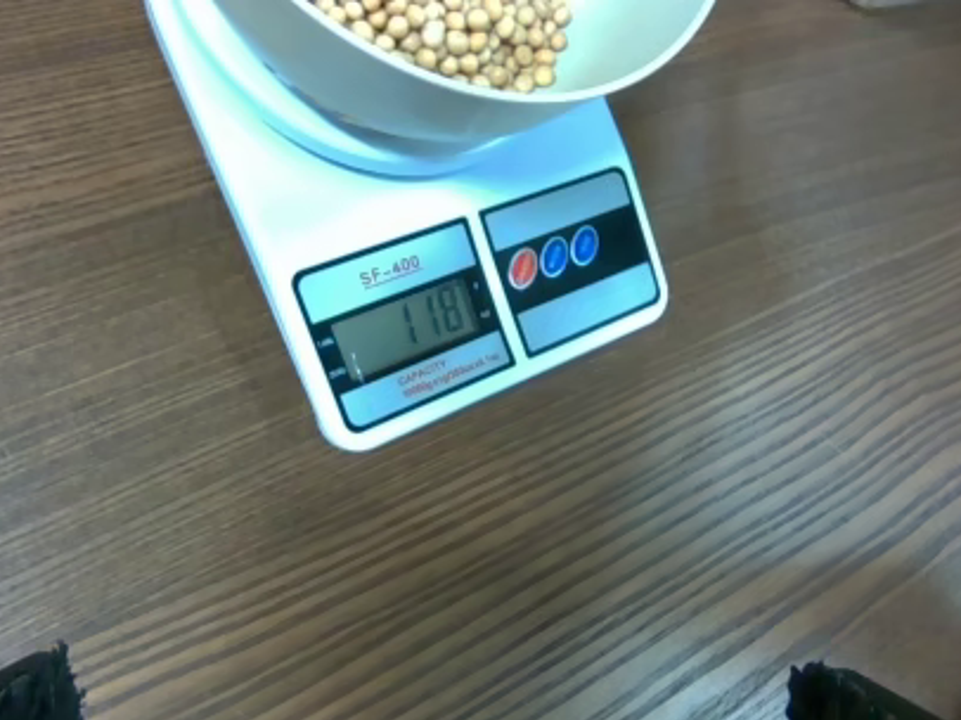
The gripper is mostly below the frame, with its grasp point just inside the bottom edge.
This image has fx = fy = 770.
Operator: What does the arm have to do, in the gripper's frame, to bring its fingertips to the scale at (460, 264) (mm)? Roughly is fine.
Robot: right: 3; up: 6; forward: 195
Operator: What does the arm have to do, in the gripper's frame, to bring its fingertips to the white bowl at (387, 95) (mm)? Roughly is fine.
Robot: left: 16; up: 62; forward: 140
